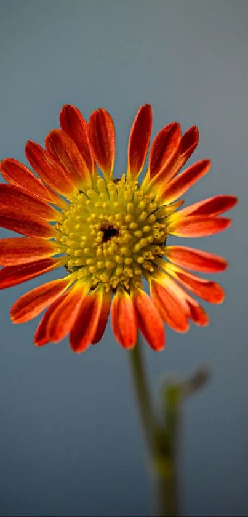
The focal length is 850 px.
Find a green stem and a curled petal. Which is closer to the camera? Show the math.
Green stem: pixel (142, 394), depth ≈ 10.8 cm
Curled petal: pixel (139, 141), depth ≈ 13.6 cm
Depths: 10.8 < 13.6
Answer: green stem
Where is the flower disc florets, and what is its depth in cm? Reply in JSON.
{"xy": [112, 233], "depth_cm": 13.6}
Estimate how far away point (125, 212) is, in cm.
13.7
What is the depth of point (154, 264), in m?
0.135
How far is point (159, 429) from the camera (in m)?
0.105
